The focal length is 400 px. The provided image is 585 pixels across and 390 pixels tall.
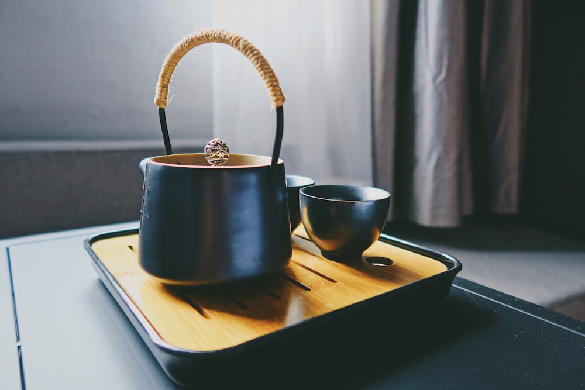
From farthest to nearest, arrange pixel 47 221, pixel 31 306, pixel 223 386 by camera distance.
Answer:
pixel 47 221 → pixel 31 306 → pixel 223 386

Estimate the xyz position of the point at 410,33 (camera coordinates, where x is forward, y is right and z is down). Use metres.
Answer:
(0.96, 0.29, -0.39)

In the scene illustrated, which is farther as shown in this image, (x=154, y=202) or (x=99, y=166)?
(x=99, y=166)

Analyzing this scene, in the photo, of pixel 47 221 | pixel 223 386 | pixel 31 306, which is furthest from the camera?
pixel 47 221

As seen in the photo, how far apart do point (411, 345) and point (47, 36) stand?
1.01 metres

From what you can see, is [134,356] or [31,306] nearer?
[134,356]

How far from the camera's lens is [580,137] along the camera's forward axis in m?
0.93

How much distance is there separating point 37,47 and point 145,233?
82 cm

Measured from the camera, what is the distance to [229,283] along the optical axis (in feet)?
1.06

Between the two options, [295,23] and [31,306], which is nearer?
[31,306]

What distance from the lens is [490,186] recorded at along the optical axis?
1.01 m

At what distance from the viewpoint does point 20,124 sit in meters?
0.92

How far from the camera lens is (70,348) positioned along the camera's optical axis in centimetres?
32

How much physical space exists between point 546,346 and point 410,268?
13 centimetres

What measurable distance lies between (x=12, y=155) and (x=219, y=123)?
442 mm

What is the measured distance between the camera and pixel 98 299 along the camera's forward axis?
0.41 m

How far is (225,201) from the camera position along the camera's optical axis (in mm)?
314

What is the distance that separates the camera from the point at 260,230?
33 centimetres

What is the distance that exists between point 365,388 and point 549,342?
0.60 ft

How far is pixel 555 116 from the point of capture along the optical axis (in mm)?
989

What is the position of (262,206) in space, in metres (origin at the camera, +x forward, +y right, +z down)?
(0.33, -0.02, 0.01)

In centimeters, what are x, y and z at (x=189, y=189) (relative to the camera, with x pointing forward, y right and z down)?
(31, -8, 0)

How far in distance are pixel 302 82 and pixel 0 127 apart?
69cm
